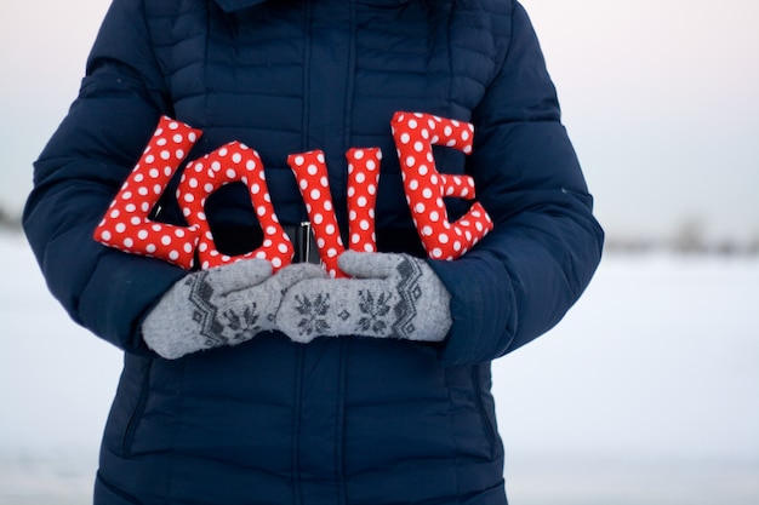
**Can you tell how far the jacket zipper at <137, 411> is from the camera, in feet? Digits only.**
4.7

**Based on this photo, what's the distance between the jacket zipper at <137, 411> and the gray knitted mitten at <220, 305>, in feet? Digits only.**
0.7

